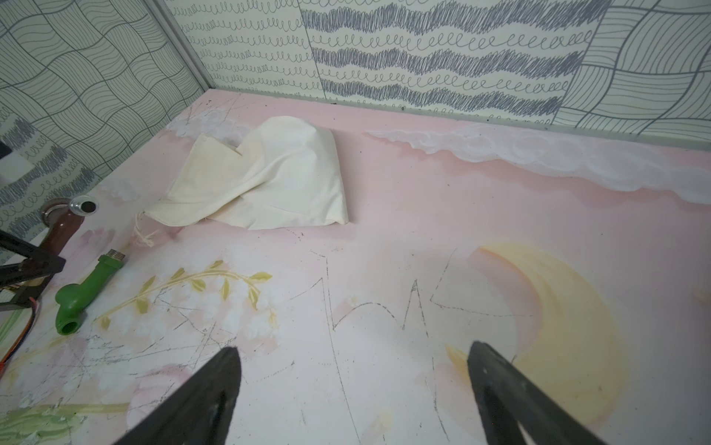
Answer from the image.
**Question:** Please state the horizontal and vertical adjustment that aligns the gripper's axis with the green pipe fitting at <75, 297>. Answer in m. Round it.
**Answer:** left 0.37 m; down 0.15 m

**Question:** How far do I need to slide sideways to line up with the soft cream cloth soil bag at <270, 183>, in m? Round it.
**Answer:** left 0.12 m

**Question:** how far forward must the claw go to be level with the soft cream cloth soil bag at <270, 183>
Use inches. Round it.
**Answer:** 10 in

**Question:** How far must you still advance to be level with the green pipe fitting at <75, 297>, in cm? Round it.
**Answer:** 19 cm

